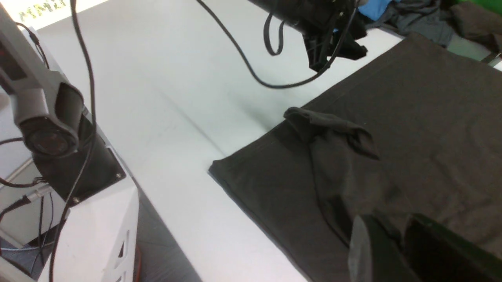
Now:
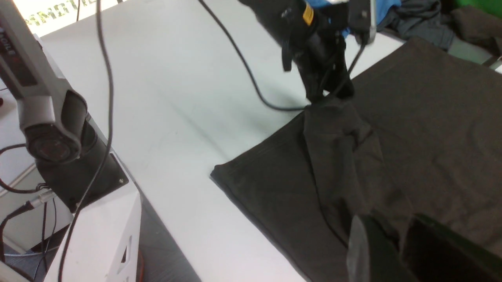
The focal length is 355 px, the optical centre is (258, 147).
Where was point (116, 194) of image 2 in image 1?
[113, 188]
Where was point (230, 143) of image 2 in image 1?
[227, 138]
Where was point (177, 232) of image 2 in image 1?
[174, 228]
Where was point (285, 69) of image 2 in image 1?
moved
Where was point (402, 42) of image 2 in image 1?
[401, 38]
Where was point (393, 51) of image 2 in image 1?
[391, 47]
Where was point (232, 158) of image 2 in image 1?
[230, 153]
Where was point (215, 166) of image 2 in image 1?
[214, 161]
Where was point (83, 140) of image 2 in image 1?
[80, 134]
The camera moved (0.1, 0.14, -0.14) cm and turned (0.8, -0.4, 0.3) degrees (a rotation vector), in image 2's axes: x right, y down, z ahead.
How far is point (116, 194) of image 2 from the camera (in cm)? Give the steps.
Same point in image 1: (113, 188)
Lens distortion: small
Without the rotation = (113, 188) rotated by (-0.8, 0.4, -0.3) degrees = (116, 194)
Disparity in x = 116 - 116 = 0 px, too small to triangulate
Depth by eye ~ 56.0 cm
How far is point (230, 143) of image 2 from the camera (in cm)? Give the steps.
Same point in image 1: (227, 138)
Lens distortion: small
Without the rotation = (227, 138) rotated by (-0.8, 0.4, -0.3) degrees = (229, 143)
Disparity in x = 229 - 230 = -1 px, too small to triangulate
Depth by eye ~ 59.2 cm
